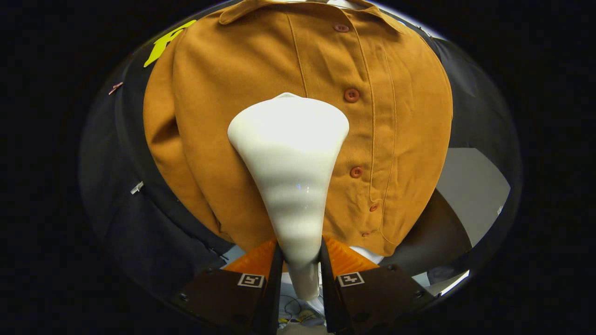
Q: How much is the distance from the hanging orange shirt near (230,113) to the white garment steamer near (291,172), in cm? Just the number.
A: 8.2
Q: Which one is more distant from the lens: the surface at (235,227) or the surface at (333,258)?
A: surface at (235,227)
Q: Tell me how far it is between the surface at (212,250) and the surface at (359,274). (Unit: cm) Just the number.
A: 139.7
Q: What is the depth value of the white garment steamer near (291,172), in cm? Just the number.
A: 10.9
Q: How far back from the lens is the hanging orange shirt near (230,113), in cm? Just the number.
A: 11.5
